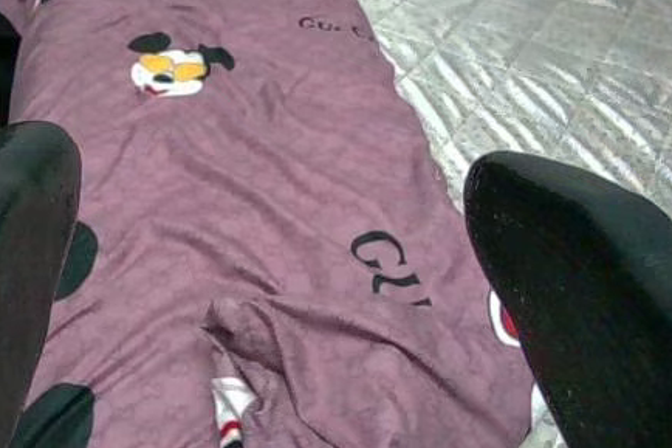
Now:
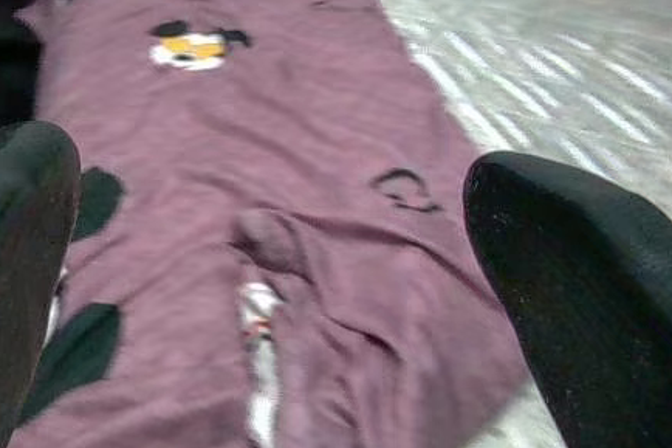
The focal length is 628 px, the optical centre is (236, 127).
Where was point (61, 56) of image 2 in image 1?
[35, 71]
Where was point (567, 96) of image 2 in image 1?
[550, 139]
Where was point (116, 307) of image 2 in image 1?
[87, 389]
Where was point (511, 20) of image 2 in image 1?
[499, 44]
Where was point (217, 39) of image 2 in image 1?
[198, 58]
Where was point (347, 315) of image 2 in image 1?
[321, 419]
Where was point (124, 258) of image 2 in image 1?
[96, 329]
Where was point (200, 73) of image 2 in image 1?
[179, 100]
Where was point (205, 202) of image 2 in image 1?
[181, 264]
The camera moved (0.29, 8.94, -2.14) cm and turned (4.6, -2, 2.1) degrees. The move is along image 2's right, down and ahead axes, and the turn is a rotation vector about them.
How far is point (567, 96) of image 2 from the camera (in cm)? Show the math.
Match in image 1: (550, 139)
Lens distortion: small
Corrected for the turn = (550, 139) rotated by (-4.6, 2, -2.1) degrees = (580, 178)
Parallax in y = 178 − 96 = 82 px
Pixels from centre = 178 − 127 = 51 px
Depth = (focal length × move down − pixels from centre × move ahead) ÷ parallax = (628 × 8.94 − 51 × (-2.14)) ÷ 82 = (5614.32 − (-109.14)) ÷ 82 = 5723.46 ÷ 82 = 69.8 cm
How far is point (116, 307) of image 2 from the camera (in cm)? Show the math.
Match in image 1: (87, 389)
Lens distortion: small
Corrected for the turn = (87, 389) rotated by (-4.6, 2, -2.1) degrees = (116, 453)
Parallax in y = 453 − 307 = 146 px
Pixels from centre = 453 − 127 = 326 px
Depth = (focal length × move down − pixels from centre × move ahead) ÷ parallax = (628 × 8.94 − 326 × (-2.14)) ÷ 146 = (5614.32 − (-697.64)) ÷ 146 = 6311.96 ÷ 146 = 43.2 cm
